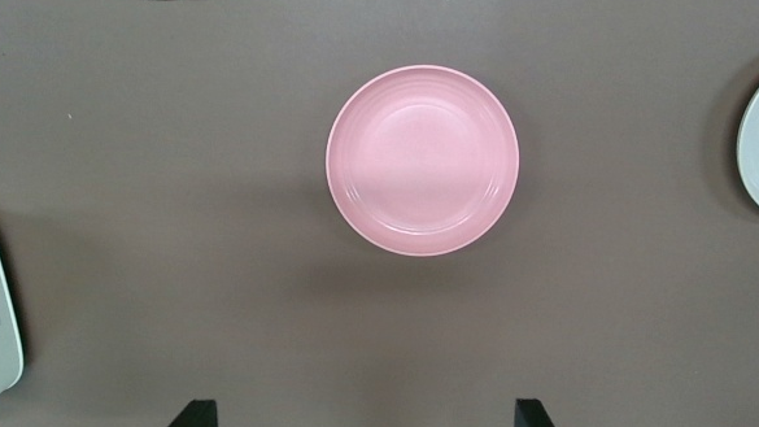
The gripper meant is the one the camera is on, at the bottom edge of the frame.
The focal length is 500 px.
From the tips of the fingers, how far is it to the pink plate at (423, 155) (centimetres)? Format: JSON
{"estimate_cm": 39.7}

